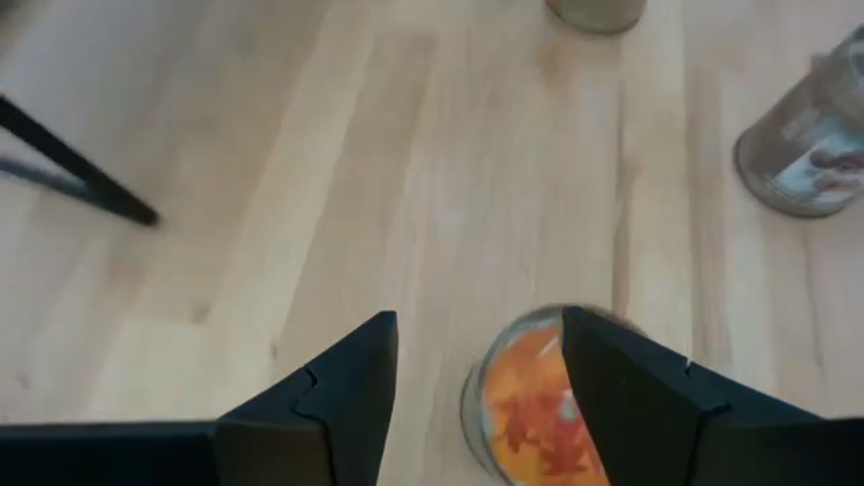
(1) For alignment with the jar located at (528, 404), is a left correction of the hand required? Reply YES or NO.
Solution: NO
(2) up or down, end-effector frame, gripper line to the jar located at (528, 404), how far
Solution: Down by 0.060 metres
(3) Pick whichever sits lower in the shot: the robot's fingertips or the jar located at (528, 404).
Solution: The jar located at (528, 404)
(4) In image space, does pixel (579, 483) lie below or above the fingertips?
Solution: Below
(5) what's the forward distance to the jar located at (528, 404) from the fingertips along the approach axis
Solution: 0.043 metres
